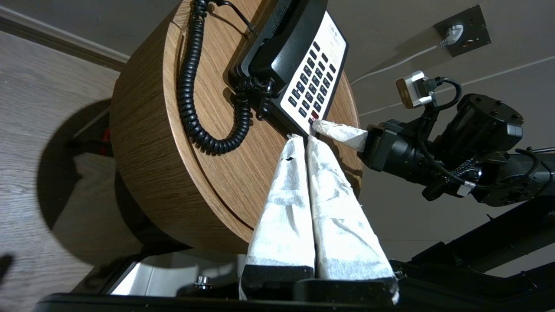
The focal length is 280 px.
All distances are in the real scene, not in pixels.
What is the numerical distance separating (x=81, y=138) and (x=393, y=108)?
1.11 m

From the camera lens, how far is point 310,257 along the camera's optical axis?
0.241ft

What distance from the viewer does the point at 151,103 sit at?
0.29 metres

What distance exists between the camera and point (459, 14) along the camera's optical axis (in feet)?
2.09

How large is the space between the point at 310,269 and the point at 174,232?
364 millimetres

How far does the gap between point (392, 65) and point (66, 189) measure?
1033 mm

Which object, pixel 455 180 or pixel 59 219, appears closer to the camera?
pixel 455 180

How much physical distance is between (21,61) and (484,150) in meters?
1.10

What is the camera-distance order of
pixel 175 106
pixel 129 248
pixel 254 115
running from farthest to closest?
pixel 129 248, pixel 254 115, pixel 175 106

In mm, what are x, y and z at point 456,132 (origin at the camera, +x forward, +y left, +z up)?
(339, -214, 35)

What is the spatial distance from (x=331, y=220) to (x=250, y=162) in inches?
10.58

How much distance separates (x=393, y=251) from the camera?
1.00 m

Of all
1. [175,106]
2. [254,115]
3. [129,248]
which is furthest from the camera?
[129,248]

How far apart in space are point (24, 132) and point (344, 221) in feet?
3.27

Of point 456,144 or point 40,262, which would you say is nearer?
point 456,144

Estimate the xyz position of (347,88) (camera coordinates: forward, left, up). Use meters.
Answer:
(0.571, -0.139, 0.148)

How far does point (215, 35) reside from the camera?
1.111ft

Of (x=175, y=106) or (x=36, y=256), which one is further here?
(x=36, y=256)

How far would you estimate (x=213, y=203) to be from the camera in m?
0.29

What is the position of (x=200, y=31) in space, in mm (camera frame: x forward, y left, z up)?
(308, 87, 143)

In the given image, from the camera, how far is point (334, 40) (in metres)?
0.46

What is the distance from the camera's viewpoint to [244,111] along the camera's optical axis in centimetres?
33.6

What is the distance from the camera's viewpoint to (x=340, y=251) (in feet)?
0.25
